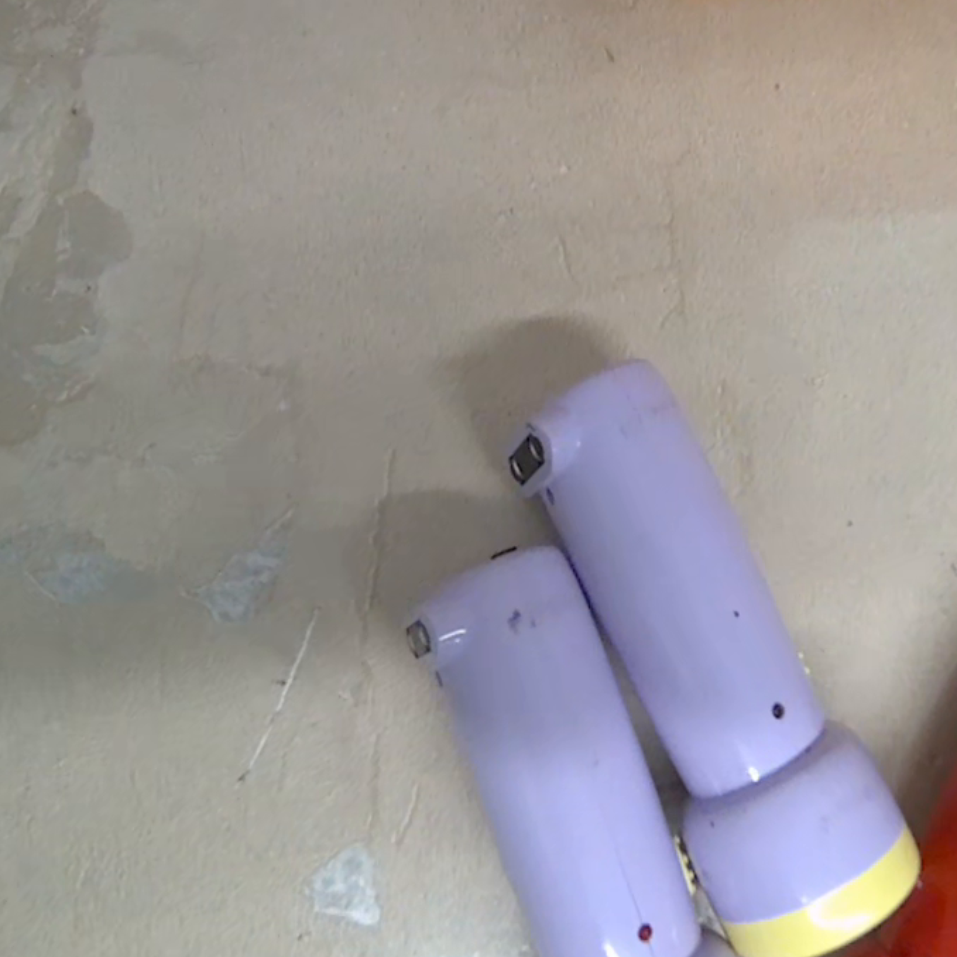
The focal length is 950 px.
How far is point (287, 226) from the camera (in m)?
0.223
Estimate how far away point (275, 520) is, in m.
0.219
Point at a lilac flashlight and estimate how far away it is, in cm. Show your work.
Position in the image: (801, 844)
Endpoints: (565, 392), (848, 940)
Span in pixels = sqrt((848 - 565)^2 + (940 - 392)^2) = 617 px
True span ≈ 11.8 cm
Depth = focal length * true span / span in pixels = 950 * 11.8 / 617 = 18.2 cm
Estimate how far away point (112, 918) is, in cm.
21.1
